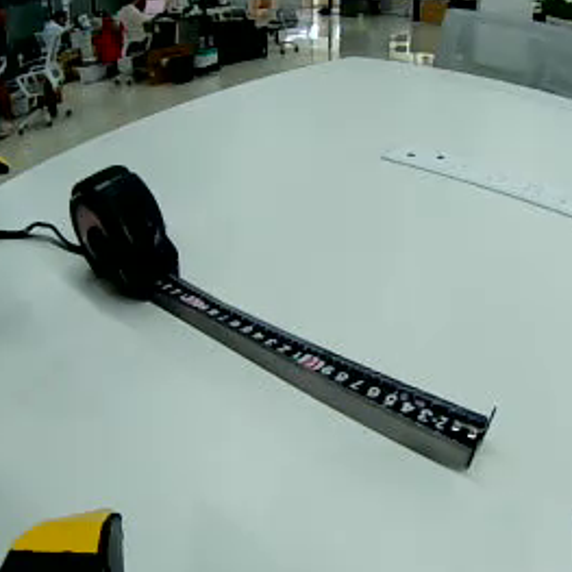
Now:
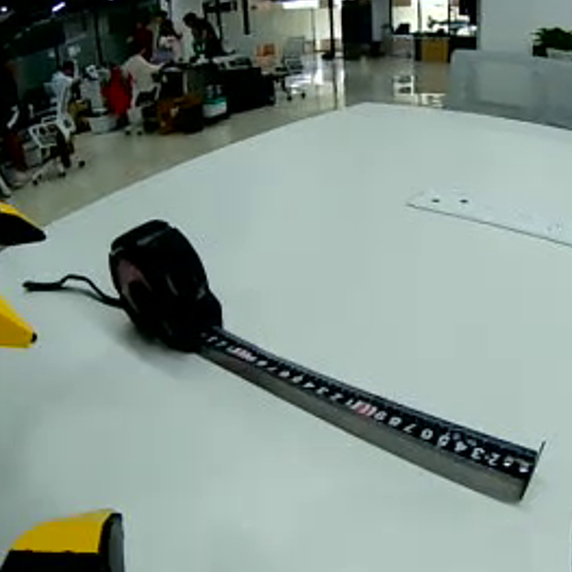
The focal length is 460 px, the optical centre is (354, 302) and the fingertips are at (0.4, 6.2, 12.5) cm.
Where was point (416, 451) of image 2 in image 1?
[366, 411]
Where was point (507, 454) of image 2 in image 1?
[456, 418]
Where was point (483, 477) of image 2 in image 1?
[432, 441]
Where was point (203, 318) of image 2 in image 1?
[159, 265]
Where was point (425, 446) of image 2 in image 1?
[373, 406]
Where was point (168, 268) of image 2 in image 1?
[124, 214]
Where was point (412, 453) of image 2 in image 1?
[362, 413]
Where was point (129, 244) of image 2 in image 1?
[87, 190]
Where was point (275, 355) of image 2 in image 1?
[227, 304]
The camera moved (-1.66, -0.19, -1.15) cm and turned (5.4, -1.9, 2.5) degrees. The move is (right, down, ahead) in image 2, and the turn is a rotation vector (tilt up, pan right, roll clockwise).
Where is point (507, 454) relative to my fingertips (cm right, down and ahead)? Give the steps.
Same point in image 1: (456, 418)
Lens distortion: too large to triangulate
Depth: about 21.9 cm
Right of the camera: about 7.9 cm
Down from the camera: about 7.8 cm
Offset = (right, down, depth) - fingertips = (7.9, 7.8, 21.9) - (0.4, 6.2, 12.5) = (7.5, 1.6, 9.4) cm
If I closed now, would that point be between the fingertips? no
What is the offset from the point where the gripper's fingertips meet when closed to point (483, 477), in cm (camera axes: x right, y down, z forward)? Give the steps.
Same point in image 1: (432, 441)
Lens distortion: too large to triangulate
Depth: about 21.6 cm
Right of the camera: about 6.6 cm
Down from the camera: about 8.9 cm
Offset = (right, down, depth) - fingertips = (6.6, 8.9, 21.6) - (0.4, 6.2, 12.5) = (6.2, 2.7, 9.1) cm
If I closed now, would that point be between the fingertips? no
